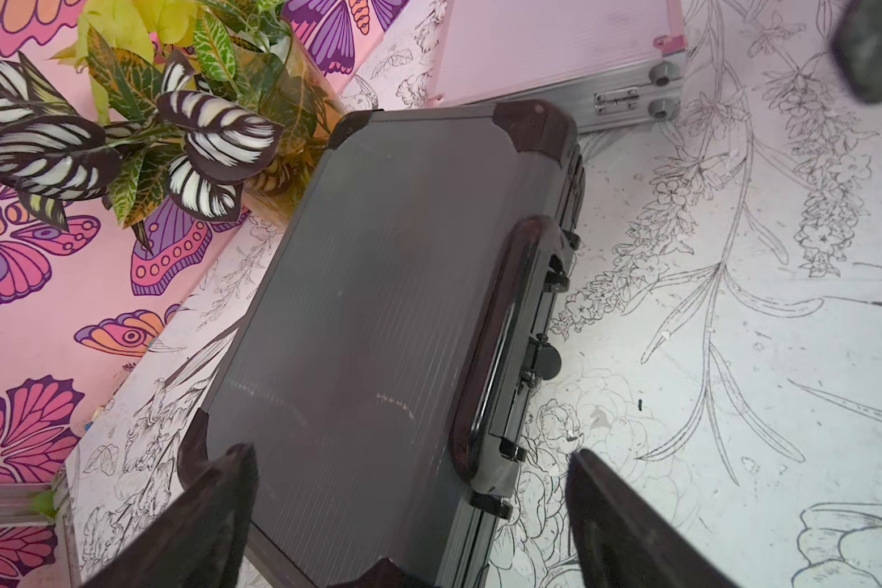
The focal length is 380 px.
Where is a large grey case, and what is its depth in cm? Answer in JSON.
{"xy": [386, 362], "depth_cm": 23.2}
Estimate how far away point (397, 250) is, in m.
0.265
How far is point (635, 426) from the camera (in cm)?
24.6
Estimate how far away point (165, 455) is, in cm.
43.0
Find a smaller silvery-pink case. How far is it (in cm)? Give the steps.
Position in the image: (563, 15)
Opposite edges: (442, 26), (683, 26)
Span in the image = 683 − 442 = 241 px
Physical span ≈ 22.6 cm
Depth = focal length × physical span ÷ span in the image = 380 × 22.6 ÷ 241 = 35.6 cm
